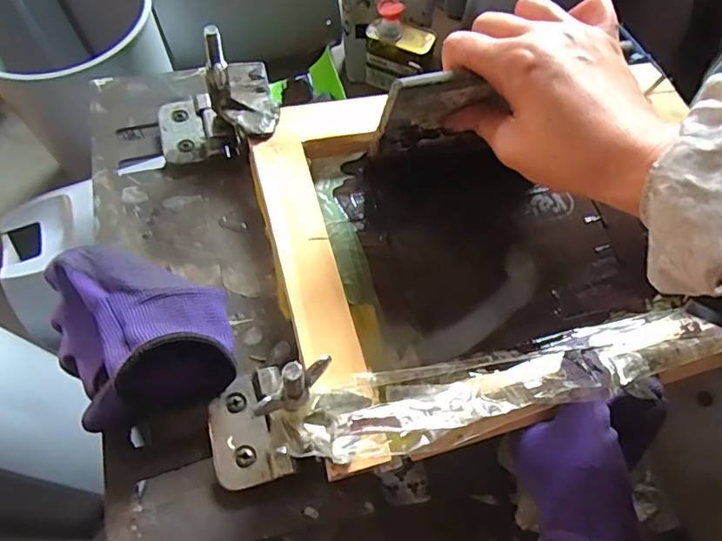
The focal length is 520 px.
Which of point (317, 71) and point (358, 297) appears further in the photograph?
point (317, 71)

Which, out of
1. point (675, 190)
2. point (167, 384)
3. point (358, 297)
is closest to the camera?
point (675, 190)

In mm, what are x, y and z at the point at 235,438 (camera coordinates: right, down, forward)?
(-71, 95, 294)

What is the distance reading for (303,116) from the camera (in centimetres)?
39.1

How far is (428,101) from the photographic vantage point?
0.315 m

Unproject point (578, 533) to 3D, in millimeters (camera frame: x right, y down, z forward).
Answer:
(118, 143, 285)

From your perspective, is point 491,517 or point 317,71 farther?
point 317,71

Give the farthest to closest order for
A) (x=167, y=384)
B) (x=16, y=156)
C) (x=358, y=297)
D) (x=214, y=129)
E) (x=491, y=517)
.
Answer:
(x=16, y=156) → (x=491, y=517) → (x=214, y=129) → (x=358, y=297) → (x=167, y=384)

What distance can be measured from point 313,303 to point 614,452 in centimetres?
20.3

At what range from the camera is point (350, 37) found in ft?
3.500

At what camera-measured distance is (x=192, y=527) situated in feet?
0.914

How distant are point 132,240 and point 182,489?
16.6cm

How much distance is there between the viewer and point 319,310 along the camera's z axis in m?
0.315

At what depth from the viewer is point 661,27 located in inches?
36.51

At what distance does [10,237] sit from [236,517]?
61.2cm

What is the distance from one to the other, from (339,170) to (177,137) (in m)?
0.123

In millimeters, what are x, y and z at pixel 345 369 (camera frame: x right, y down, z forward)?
(-9, 56, 298)

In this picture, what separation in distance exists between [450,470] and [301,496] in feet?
1.085

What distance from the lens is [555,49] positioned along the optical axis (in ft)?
0.923

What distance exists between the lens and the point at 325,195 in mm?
381

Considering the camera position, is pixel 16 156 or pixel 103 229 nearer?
pixel 103 229

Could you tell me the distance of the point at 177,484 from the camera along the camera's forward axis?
0.947 ft

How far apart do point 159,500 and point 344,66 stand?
1.009 meters
